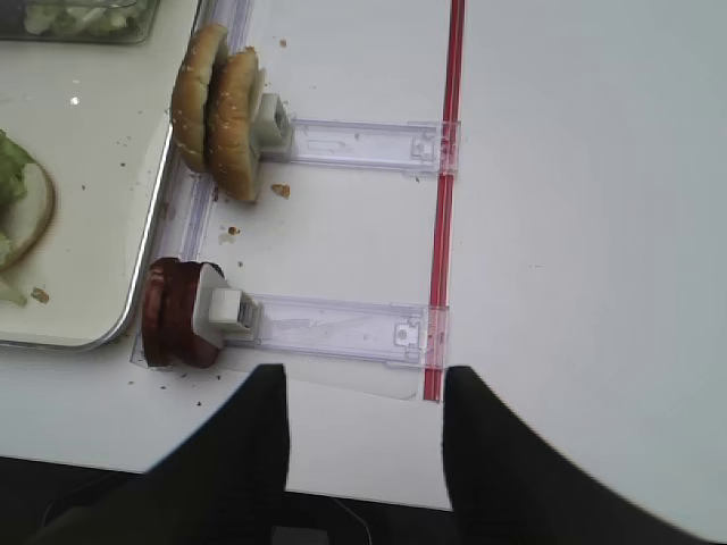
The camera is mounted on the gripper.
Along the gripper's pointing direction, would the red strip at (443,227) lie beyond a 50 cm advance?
nope

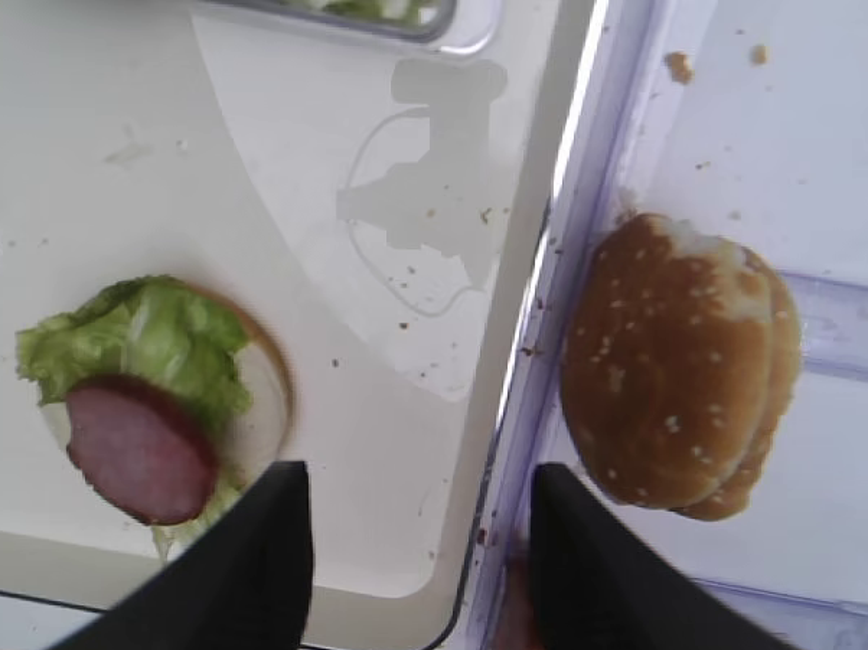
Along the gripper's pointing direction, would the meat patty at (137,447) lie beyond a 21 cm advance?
nope

